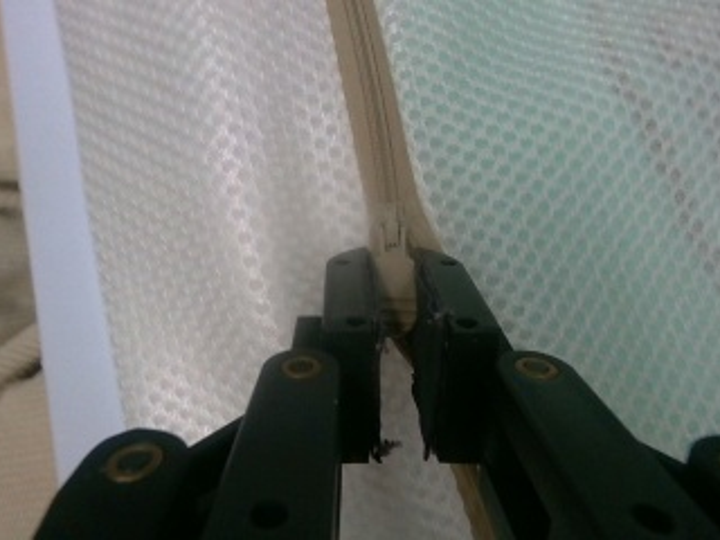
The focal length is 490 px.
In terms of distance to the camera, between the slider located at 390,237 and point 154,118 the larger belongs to point 154,118.
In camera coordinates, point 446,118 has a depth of 0.136 metres.
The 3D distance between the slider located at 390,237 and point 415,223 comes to 0.013 metres.
